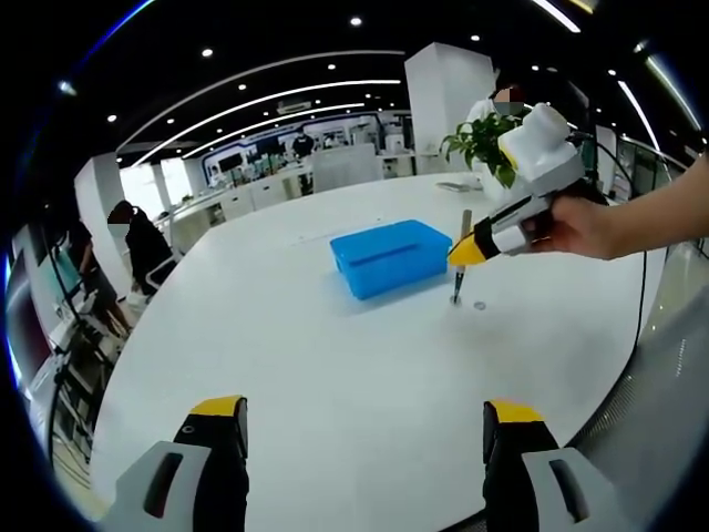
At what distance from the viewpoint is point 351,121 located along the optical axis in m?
4.61

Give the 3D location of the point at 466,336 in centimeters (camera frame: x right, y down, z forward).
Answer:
(11.8, 5.9, 25.5)

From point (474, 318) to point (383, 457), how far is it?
0.649 feet

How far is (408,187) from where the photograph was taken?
2.858ft

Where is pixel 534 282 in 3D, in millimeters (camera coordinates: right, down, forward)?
(272, -8, 311)

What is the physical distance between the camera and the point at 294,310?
1.108 ft

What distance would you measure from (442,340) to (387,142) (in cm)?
380.6

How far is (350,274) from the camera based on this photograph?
1.010 ft

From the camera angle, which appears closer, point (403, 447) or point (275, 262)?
point (403, 447)

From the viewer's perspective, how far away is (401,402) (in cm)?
20.2

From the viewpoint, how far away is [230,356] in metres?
0.27

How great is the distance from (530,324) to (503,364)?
81mm

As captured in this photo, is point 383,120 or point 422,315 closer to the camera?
point 422,315

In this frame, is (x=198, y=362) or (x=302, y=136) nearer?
(x=198, y=362)

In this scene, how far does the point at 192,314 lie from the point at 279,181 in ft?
7.86

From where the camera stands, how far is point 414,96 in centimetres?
271.4

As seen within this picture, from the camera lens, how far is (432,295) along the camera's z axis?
325 millimetres
